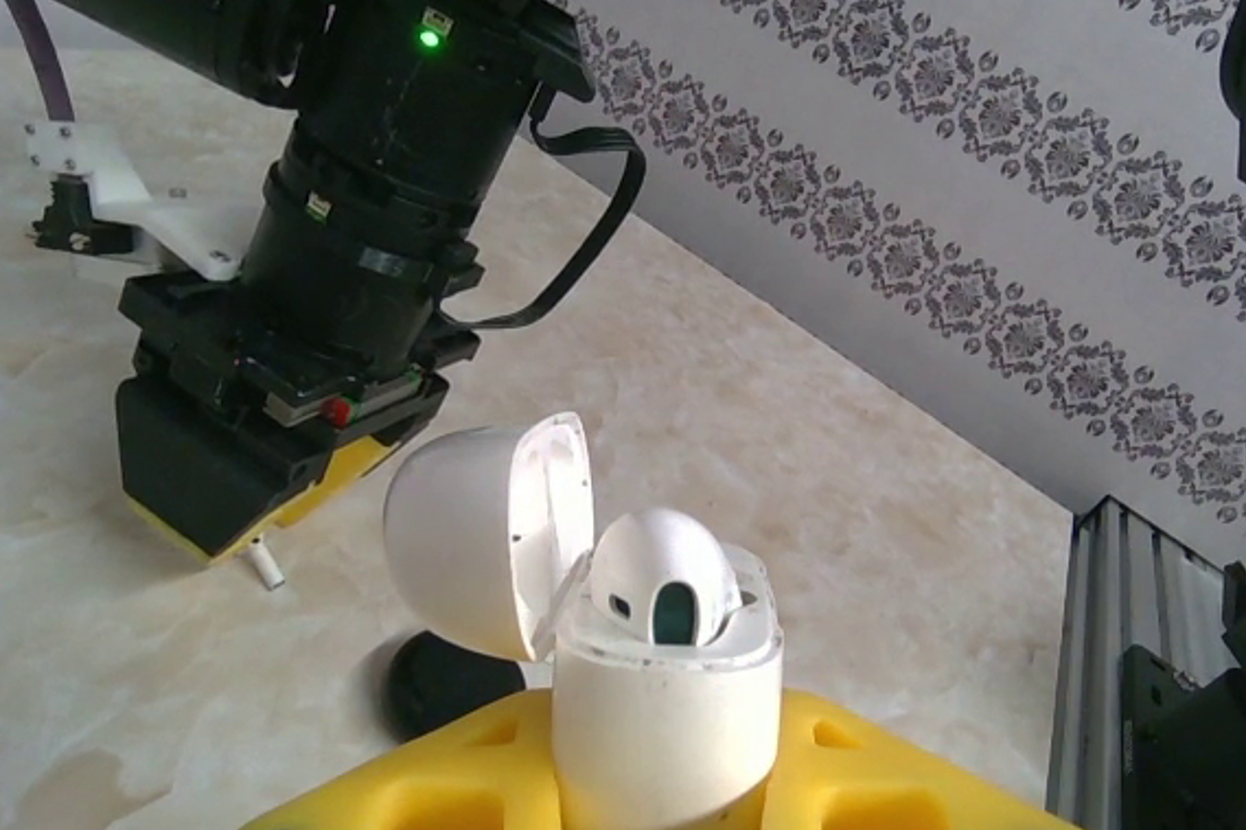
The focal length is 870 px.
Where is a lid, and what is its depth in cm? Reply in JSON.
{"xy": [487, 517], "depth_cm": 7.2}
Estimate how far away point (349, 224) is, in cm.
23.7
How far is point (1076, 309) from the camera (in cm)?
68.1
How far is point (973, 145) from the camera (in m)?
0.68
